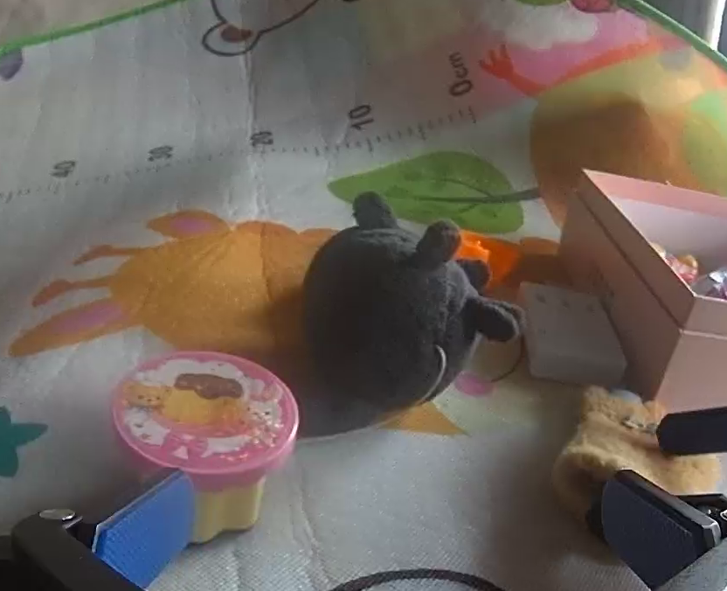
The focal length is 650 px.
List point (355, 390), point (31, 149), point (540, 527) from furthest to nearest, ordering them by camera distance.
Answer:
point (31, 149), point (355, 390), point (540, 527)

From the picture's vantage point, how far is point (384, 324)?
23.8cm

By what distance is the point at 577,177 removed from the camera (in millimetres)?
525

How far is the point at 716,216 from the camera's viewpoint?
1.413ft

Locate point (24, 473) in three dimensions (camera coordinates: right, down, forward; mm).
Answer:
(-118, 60, 199)

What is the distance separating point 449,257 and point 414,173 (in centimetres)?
33.2

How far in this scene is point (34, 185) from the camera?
1.838 ft

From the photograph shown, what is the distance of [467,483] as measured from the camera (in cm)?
23.7

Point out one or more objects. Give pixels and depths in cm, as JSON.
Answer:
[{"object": "pink-lidded cup", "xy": [207, 431], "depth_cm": 17.8}, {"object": "pouch", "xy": [605, 453], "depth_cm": 21.6}]

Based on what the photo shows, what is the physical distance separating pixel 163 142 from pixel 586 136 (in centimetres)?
40.0

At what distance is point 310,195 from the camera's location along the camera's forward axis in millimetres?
487

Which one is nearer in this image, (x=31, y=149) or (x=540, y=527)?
(x=540, y=527)

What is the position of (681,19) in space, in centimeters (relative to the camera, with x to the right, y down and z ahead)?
(43.6, -38.9, 77.8)

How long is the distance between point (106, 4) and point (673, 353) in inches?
38.40

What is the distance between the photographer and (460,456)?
25.0 centimetres

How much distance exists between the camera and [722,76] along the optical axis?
19.74 inches

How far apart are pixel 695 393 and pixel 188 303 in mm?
247

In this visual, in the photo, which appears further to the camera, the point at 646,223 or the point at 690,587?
the point at 646,223
